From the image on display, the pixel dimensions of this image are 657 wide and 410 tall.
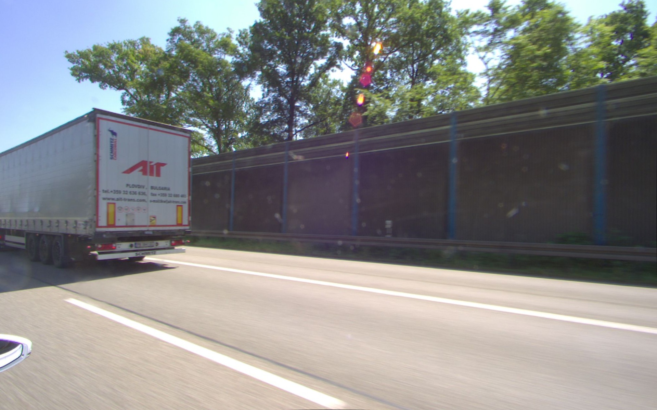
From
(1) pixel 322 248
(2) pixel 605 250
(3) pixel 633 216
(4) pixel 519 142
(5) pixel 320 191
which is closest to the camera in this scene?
(2) pixel 605 250

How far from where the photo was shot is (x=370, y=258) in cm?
1160

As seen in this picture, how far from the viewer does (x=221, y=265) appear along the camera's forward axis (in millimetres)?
10330

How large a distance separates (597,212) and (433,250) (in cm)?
464

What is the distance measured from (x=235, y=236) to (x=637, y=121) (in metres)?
15.2

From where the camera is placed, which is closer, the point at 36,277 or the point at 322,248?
the point at 36,277

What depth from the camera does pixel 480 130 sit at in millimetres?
11323

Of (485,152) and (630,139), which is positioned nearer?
(630,139)

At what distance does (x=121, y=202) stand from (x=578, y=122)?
1265cm

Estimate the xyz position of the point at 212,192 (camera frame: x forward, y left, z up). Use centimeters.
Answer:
(1981, 688, 106)

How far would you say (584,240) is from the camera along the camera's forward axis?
30.5 ft

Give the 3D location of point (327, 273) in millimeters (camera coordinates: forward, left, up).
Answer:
(8974, 39, -1588)

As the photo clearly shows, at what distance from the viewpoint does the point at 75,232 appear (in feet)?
29.5

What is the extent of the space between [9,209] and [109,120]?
8901 millimetres

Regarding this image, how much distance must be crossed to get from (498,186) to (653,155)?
3697 millimetres

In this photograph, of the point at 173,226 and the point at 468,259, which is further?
the point at 468,259

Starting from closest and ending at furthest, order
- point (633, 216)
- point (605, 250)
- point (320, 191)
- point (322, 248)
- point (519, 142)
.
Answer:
point (605, 250) → point (633, 216) → point (519, 142) → point (322, 248) → point (320, 191)

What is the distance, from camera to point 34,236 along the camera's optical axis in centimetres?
1173

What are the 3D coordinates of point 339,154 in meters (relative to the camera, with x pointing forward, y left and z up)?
(14.70, -0.45, 2.37)

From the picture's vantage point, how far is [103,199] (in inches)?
318

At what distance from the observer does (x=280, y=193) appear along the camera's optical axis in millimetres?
16556

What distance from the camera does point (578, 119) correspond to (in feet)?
32.0

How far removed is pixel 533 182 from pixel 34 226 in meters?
16.2
